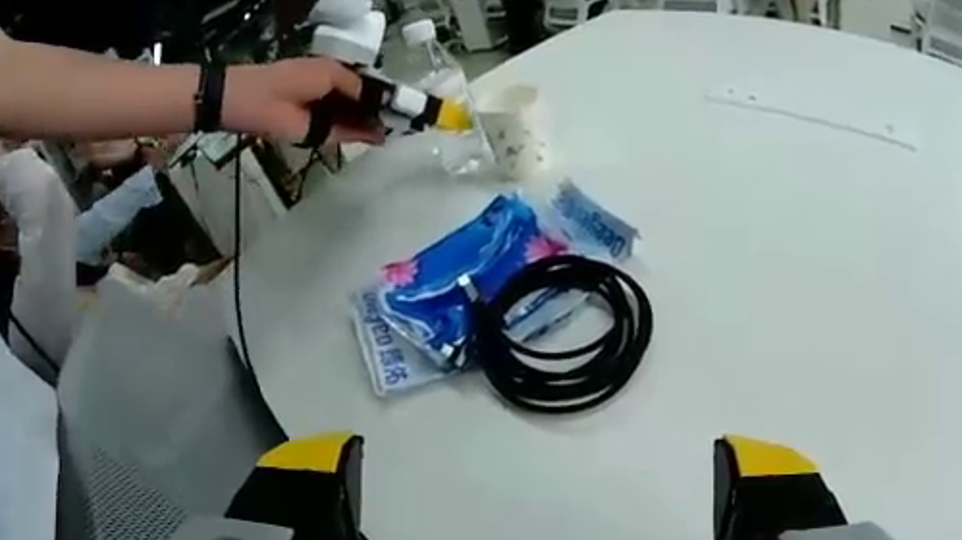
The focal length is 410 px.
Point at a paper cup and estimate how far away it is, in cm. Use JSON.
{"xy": [521, 161], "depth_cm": 39.5}
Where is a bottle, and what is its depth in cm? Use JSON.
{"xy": [461, 151], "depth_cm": 42.3}
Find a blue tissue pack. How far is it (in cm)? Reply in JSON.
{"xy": [415, 315], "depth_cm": 26.2}
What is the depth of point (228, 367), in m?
0.308
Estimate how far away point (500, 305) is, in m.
0.261
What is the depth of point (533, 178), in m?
0.411
